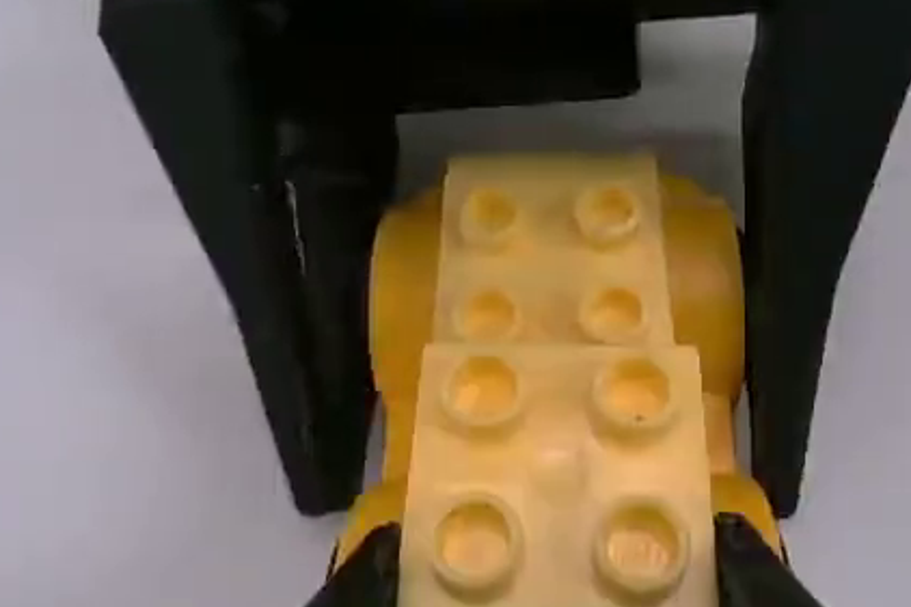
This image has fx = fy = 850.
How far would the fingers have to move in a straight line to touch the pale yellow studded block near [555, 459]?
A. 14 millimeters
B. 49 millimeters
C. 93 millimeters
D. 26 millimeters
A.
